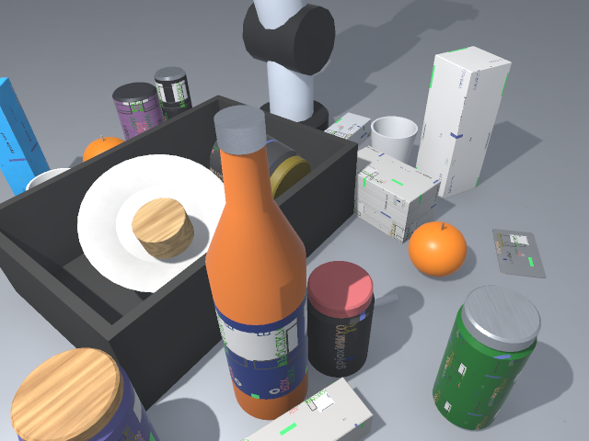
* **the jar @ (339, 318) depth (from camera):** 0.40 m.
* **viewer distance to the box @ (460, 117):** 0.59 m.
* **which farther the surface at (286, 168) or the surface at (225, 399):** The surface at (286, 168).
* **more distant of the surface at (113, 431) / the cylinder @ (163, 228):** The cylinder @ (163, 228).
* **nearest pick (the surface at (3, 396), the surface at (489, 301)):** The surface at (489, 301).
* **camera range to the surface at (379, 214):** 0.62 m.
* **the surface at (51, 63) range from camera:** 1.17 m.
